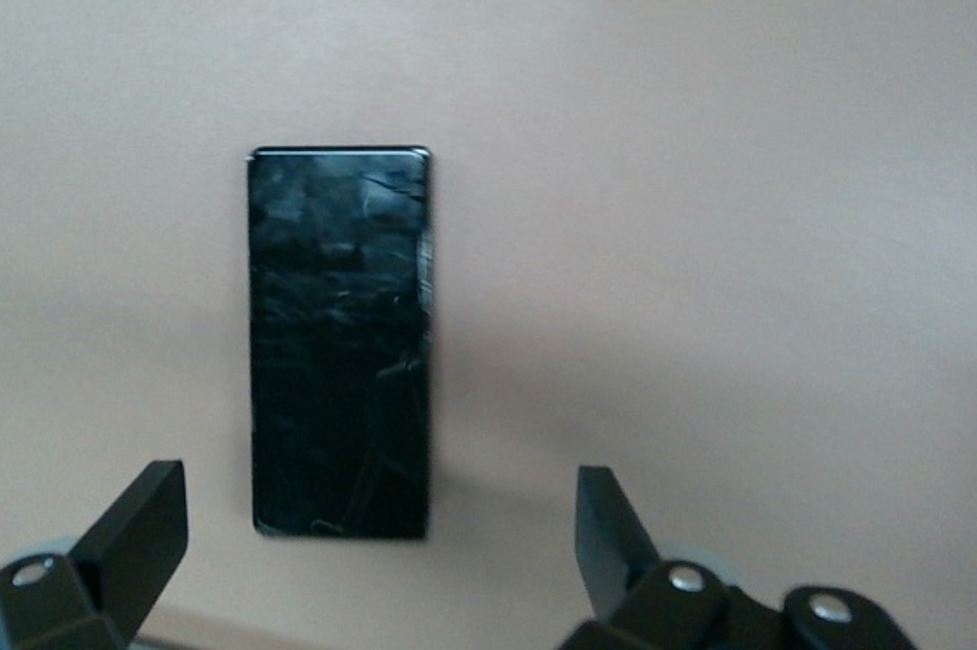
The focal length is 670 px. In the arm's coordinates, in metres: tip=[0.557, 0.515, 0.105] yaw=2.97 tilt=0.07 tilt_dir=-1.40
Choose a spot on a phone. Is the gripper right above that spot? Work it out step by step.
Phone: pixel (343, 343)
Going straight down, the gripper lands at: (407, 380)
Error right in the image ≈ -0.025 m
Error up in the image ≈ 0.016 m
Image right, in the arm's axes = (cos(yaw), sin(yaw)) = (cos(2.97), sin(2.97)) = (-0.985, 0.171)
Image up, in the arm's axes = (-sin(yaw), cos(yaw)) = (-0.171, -0.985)
Move = error right · image right + error up · image up = -0.025 · (-0.985, 0.171) + 0.016 · (-0.171, -0.985) = (0.022, -0.020) m
Target = tip + move = (0.557, 0.515) + (0.022, -0.020) = (0.579, 0.495) m
Length of the move = √(0.022² + (-0.020)²) = 0.030 m
Lined up (within 0.02 m)? 0.030 ≥ 0.02, so no
